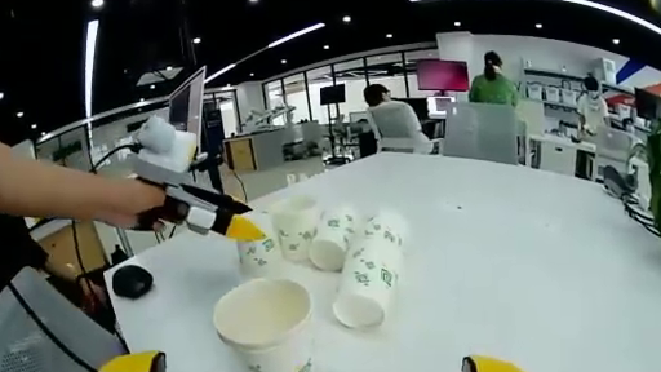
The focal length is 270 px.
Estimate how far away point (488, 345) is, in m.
0.21
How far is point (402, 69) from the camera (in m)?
4.54
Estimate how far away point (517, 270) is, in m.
0.30
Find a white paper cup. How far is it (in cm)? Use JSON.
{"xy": [297, 212], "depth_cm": 37.5}
